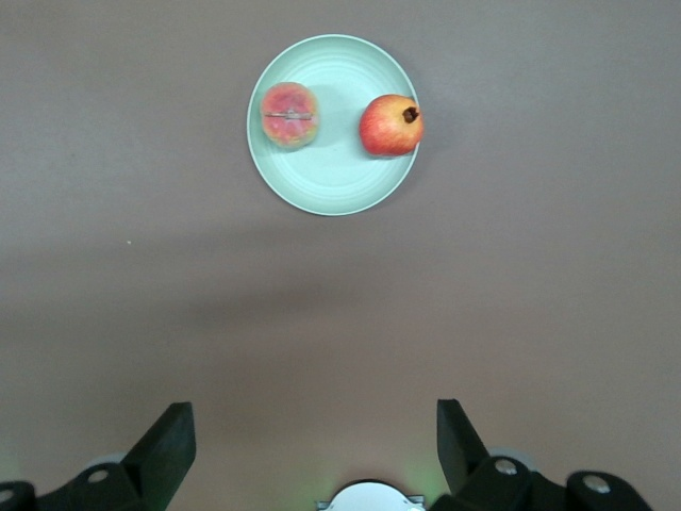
Query: Along the approach direction, how far is the plate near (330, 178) past the fingertips in meters? Reply in plain English.
Result: Roughly 0.419 meters ahead of the tips.
Query: Can you see if the peach near (289, 112) is left of the fingertips? Reply YES or NO.
Result: YES.
Query: If the hand keeps moving straight where it points, how far until the fingertips are level with the peach near (289, 112) in meters? Reply in plain English.
Result: 0.354 meters more.
Query: What vertical correction in the tool frame aligns the tool tip with the peach near (289, 112) in meters? Reply in plain English.
Result: 0.194 meters up relative to the gripper axis.
